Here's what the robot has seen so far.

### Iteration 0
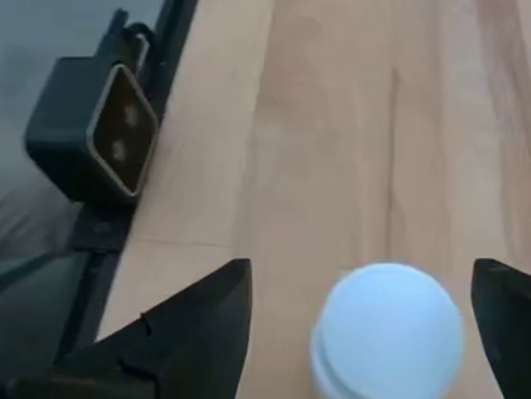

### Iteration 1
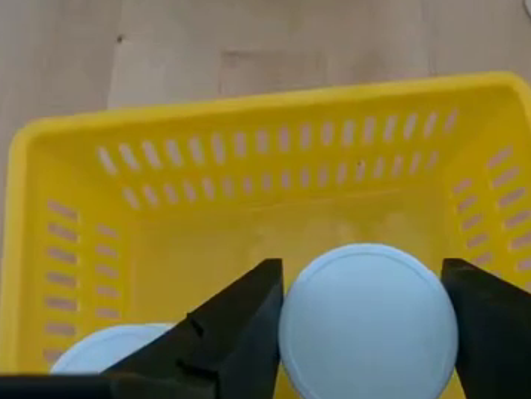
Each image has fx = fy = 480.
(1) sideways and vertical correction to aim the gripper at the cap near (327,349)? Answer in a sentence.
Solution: Move the gripper 0.8 cm to the left and 0.6 cm down.
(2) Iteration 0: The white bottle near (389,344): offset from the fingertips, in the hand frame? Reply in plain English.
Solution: Estimate: 0.7 cm to the right, 2.0 cm down and 0.2 cm forward.
